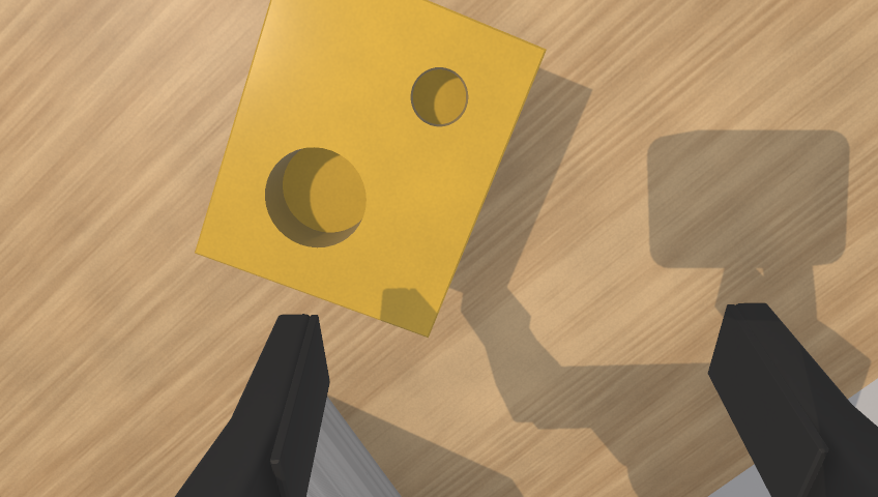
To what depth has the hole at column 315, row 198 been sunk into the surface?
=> 0.7 inches
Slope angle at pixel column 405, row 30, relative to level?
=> 0 degrees
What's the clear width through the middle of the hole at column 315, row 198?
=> 1.0 inches
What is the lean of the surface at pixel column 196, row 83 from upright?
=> 90 degrees
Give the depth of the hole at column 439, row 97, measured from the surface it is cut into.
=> 0.5 inches
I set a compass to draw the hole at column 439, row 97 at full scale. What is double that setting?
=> 0.5 inches
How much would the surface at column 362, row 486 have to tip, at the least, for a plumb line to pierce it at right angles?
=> 90 degrees
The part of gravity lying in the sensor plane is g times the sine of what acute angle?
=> 14 degrees
